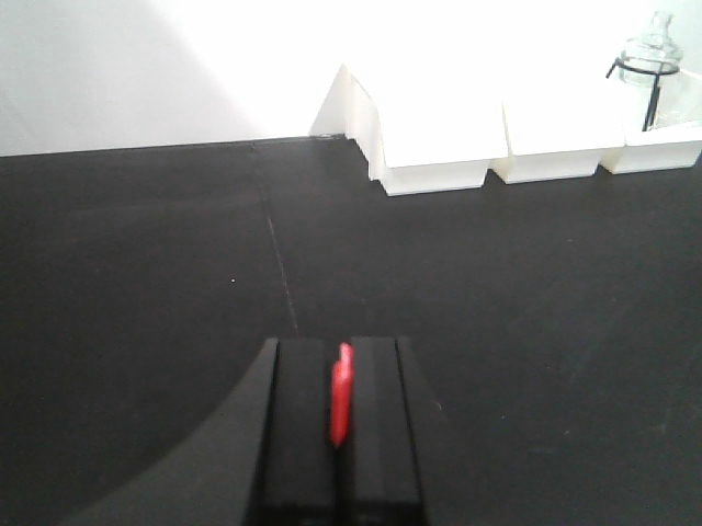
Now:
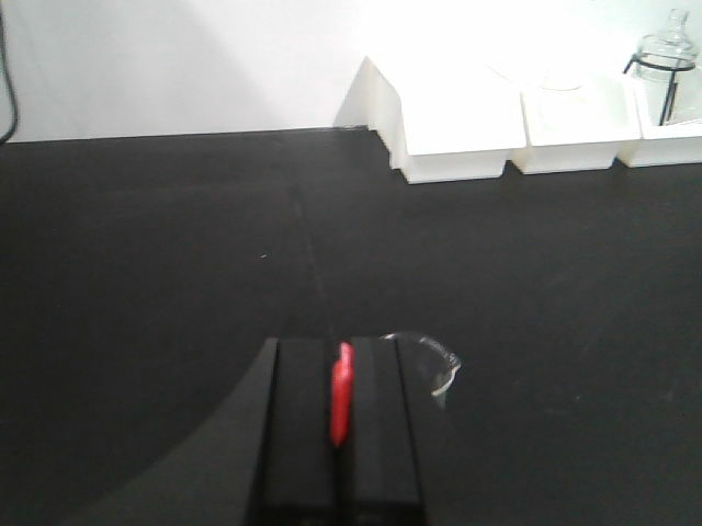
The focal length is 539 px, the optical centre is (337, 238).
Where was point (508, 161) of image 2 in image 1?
[490, 170]
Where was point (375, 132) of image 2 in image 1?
[353, 140]
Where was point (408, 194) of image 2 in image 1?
[387, 207]
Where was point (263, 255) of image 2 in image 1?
[234, 278]
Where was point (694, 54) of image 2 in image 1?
[678, 57]
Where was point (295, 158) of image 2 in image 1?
[269, 170]
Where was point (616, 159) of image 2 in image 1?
[600, 166]
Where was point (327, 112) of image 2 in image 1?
[303, 121]
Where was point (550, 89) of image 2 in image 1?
[531, 95]
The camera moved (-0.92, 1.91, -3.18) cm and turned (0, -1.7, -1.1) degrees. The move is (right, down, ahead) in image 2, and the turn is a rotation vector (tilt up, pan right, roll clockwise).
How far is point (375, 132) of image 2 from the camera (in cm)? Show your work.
Same point in image 1: (353, 140)
Lens distortion: small
Corrected for the turn = (353, 140) rotated by (0, 1.7, 1.1) degrees = (371, 140)
Parallax in y = 140 - 132 = 8 px, too small to triangulate
Estimated depth ≈ 84.5 cm
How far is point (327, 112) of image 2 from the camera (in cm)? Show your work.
Same point in image 1: (303, 121)
Lens distortion: small
Corrected for the turn = (303, 121) rotated by (0, 1.7, 1.1) degrees = (321, 121)
Parallax in y = 121 - 112 = 9 px, too small to triangulate
Estimated depth ≈ 85.2 cm
